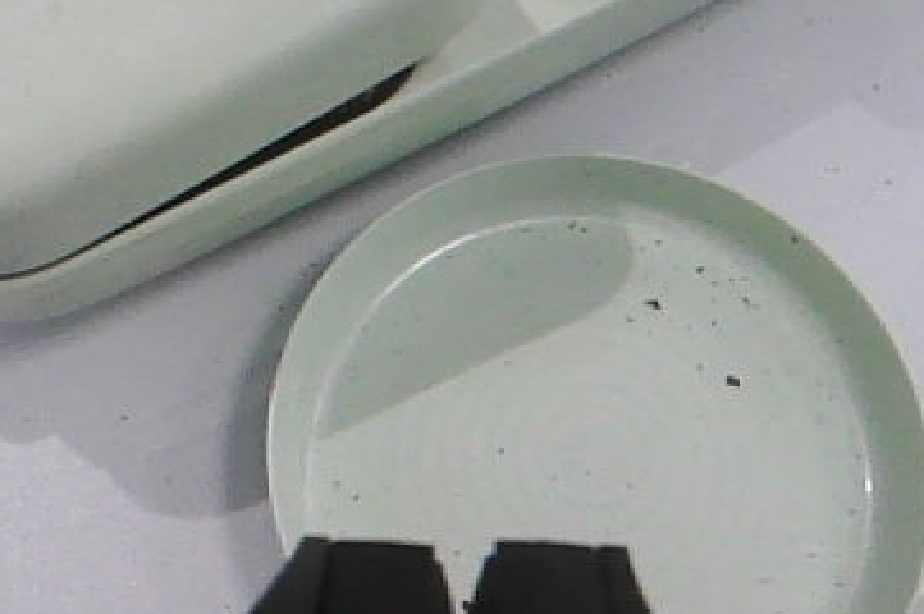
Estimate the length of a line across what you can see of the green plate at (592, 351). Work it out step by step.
Physical size ≈ 18.4 cm
Edge pixels: (321, 281), (922, 560)
Apparent size = √((922 − 321)² + (560 − 281)²) = 663 px
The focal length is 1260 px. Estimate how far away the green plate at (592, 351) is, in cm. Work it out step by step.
Distance = focal length × physical size ÷ apparent size = 1260 × 18.4 ÷ 663 = 35.0 cm
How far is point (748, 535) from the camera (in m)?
0.36
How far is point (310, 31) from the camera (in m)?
0.30
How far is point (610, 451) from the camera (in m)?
0.36
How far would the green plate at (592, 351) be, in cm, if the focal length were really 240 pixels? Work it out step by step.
Distance = focal length × physical size ÷ apparent size = 240 × 18.4 ÷ 663 = 6.7 cm
